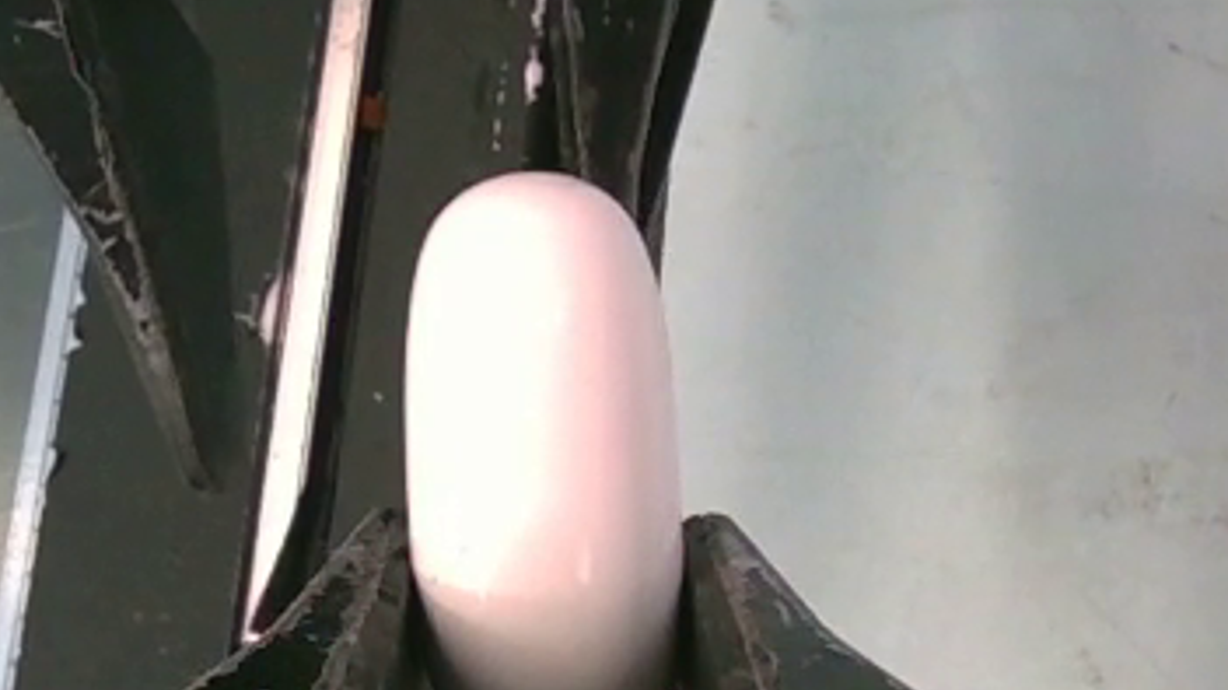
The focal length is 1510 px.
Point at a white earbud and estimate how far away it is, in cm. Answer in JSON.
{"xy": [540, 432], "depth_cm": 11.9}
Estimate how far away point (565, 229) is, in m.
0.129
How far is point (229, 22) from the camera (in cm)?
39.9
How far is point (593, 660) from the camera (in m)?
0.117
